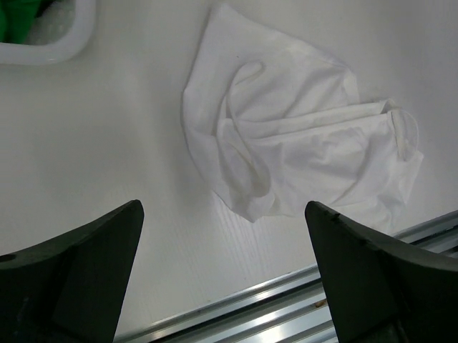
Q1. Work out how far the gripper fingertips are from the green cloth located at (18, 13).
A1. 24.9 cm

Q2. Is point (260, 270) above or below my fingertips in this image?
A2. below

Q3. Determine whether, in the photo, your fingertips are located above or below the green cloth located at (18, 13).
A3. below

